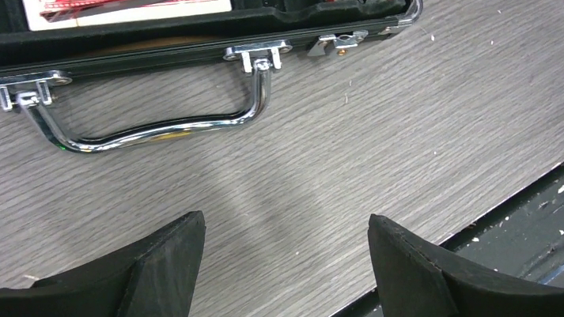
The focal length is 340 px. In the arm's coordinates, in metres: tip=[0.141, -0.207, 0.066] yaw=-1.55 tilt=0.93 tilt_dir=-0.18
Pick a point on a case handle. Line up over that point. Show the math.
Case handle: pixel (28, 86)
Spot straight below the gripper: (260, 212)
Error right in the image ~ -0.107 m
Error up in the image ~ 0.058 m
Image right, in the arm's axes = (cos(yaw), sin(yaw)) = (cos(-1.55), sin(-1.55)) = (0.021, -1.000)
Image up, in the arm's axes = (-sin(yaw), cos(yaw)) = (1.000, 0.021)
Move = error right * image right + error up * image up = -0.107 * (0.021, -1.000) + 0.058 * (1.000, 0.021) = (0.056, 0.108) m
Goal = tip + move = (0.141, -0.207) + (0.056, 0.108) = (0.197, -0.099) m
Distance to move = sqrt(0.056**2 + 0.108**2) = 0.122 m
Lined up already (within 0.02 m)? 0.122 >= 0.02, so no
